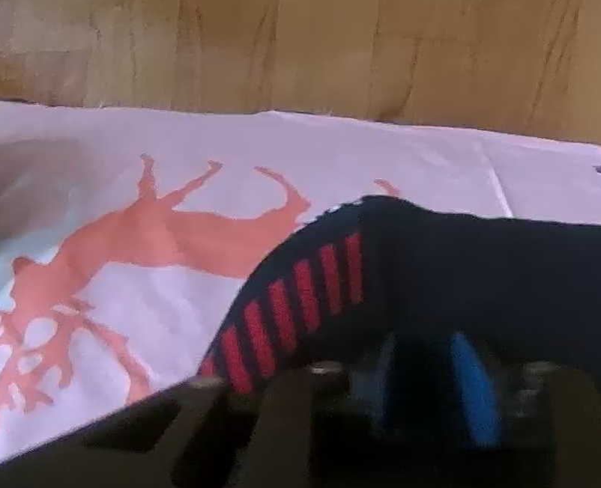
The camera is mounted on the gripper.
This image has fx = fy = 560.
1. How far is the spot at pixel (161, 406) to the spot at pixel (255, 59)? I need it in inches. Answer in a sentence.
The spot at pixel (161, 406) and the spot at pixel (255, 59) sit about 16.2 in from each other.
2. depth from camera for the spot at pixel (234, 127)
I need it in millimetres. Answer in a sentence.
The camera sees the spot at pixel (234, 127) at a depth of 422 mm.
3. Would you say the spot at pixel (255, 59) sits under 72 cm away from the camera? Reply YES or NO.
YES
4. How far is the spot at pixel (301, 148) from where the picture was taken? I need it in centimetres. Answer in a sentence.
Seen from the camera, the spot at pixel (301, 148) lies at a depth of 38.5 cm.
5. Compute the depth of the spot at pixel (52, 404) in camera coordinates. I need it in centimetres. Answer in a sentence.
The distance from the camera to the spot at pixel (52, 404) is 16.7 cm.
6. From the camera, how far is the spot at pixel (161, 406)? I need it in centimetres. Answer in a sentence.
The spot at pixel (161, 406) appears at a camera distance of 9.1 cm.
